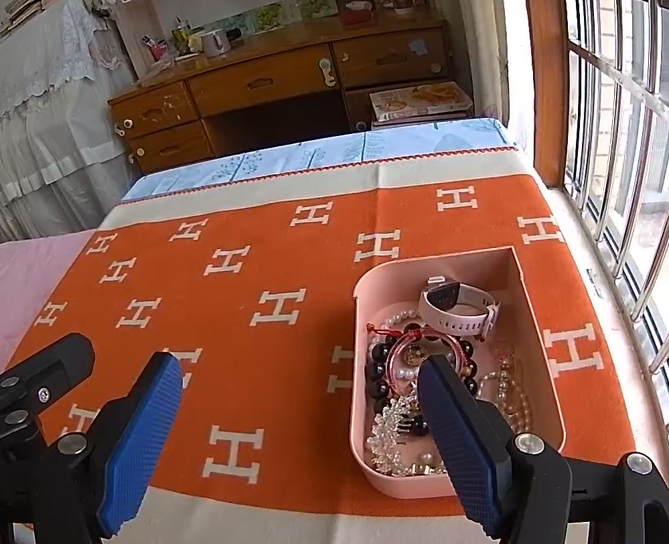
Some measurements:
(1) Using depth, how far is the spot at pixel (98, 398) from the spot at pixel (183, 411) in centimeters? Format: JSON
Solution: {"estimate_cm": 10.8}
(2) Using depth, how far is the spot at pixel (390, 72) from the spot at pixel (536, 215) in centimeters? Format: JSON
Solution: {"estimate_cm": 89.8}
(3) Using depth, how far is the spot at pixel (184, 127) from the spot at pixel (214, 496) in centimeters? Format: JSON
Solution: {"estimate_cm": 133.3}
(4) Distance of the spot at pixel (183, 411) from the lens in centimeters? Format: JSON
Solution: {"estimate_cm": 32.3}
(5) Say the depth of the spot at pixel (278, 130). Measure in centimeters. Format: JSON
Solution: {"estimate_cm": 135.6}
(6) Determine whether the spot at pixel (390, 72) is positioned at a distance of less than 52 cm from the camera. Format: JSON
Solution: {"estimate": false}
